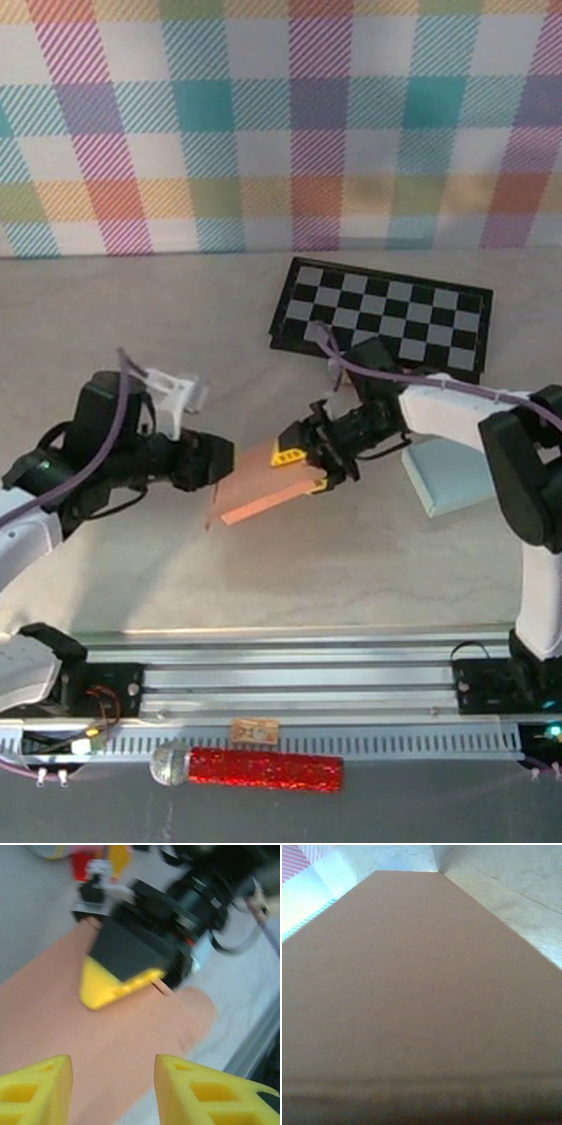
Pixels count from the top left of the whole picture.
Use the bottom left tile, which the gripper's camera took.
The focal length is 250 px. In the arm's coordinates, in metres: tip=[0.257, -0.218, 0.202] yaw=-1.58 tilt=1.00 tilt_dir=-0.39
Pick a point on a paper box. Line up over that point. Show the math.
Paper box: pixel (71, 1031)
Spot straight below the gripper: (18, 1082)
Error right in the picture ≈ 0.016 m
Error up in the picture ≈ 0.033 m
Picture right, in the arm's axes = (cos(yaw), sin(yaw)) = (cos(-1.58), sin(-1.58)) = (-0.009, -1.000)
Picture up, in the arm's axes = (-sin(yaw), cos(yaw)) = (1.000, -0.009)
Move = error right × picture right + error up × picture up = 0.016 × (-0.009, -1.000) + 0.033 × (1.000, -0.009) = (0.033, -0.016) m
Target = tip + move = (0.257, -0.218) + (0.033, -0.016) = (0.290, -0.234) m
Length of the move = √(0.033² + (-0.016)²) = 0.037 m
Already lined up (within 0.02 m)? 0.037 ≥ 0.02, so no
